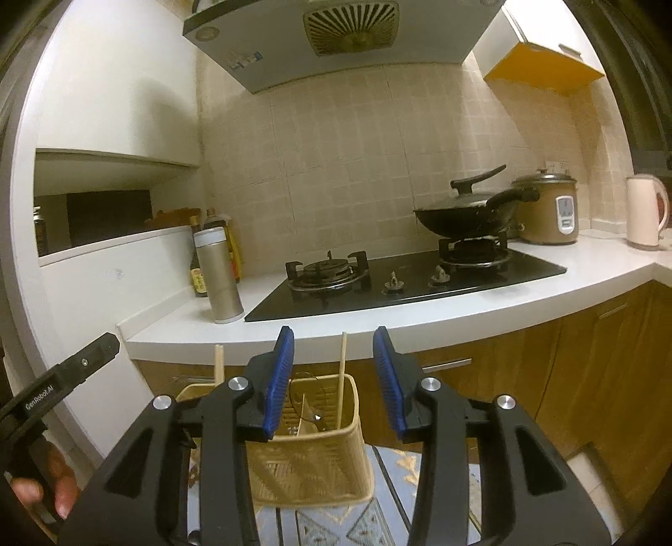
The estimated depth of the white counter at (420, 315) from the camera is 40.7cm.
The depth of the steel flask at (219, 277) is 51.3cm.
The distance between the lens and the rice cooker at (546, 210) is 62.0cm.
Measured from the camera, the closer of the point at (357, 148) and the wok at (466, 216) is the wok at (466, 216).
